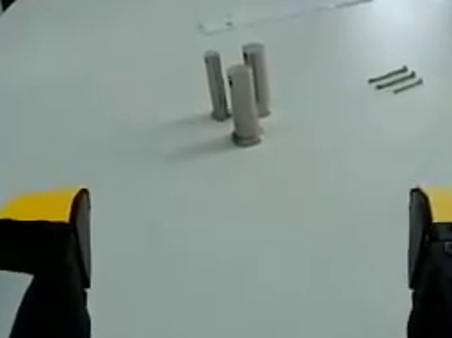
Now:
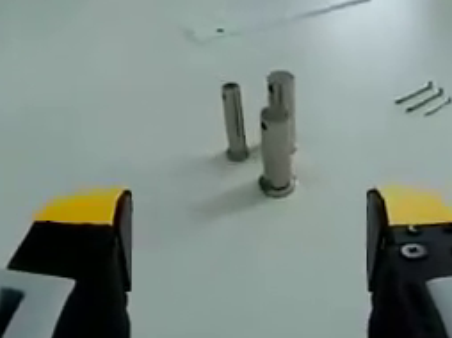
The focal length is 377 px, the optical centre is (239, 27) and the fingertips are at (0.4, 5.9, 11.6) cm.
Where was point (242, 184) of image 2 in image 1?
[217, 137]
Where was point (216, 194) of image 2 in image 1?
[192, 144]
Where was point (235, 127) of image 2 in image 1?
[218, 92]
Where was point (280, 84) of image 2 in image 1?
[253, 53]
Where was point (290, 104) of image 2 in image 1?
[262, 71]
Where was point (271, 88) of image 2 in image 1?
[245, 56]
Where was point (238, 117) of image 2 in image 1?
[220, 84]
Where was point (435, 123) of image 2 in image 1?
[404, 100]
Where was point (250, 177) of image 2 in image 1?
[224, 131]
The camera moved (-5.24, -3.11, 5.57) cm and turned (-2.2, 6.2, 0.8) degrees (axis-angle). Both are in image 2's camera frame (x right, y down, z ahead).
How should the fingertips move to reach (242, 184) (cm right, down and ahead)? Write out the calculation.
In image 1: (217, 137)
Lens distortion: significant, but it mostly cancels in the depth
Without the rotation = (217, 137) rotated by (2.2, -6.2, -0.8) degrees = (178, 123)
Disparity in x = 178 - 242 = -64 px
Pixels from centre = 178 - 239 = -61 px
Depth = (focal length · move right - pixels from centre · move ahead) / disparity = (377 · (-5.24) - (-61) · 5.57) / (-64) = (-1975.48 - (-339.77)) / (-64) = -1635.71 / (-64) = 25.6 cm
Right of the camera ≈ 0.3 cm
Down from the camera ≈ 11.3 cm
From the fingertips = (right, down, depth) - fingertips = (0.3, 11.3, 25.6) - (0.4, 5.9, 11.6) = (-0.1, 5.4, 14.0) cm
Between the fingers? no
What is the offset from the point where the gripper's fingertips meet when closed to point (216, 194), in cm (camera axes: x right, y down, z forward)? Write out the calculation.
In image 1: (192, 144)
Lens distortion: too large to triangulate
Depth ≈ 24.7 cm
Right of the camera ≈ -1.6 cm
Down from the camera ≈ 11.8 cm
From the fingertips = (right, down, depth) - fingertips = (-1.6, 11.8, 24.7) - (0.4, 5.9, 11.6) = (-2.0, 5.9, 13.1) cm
Between the fingers? no
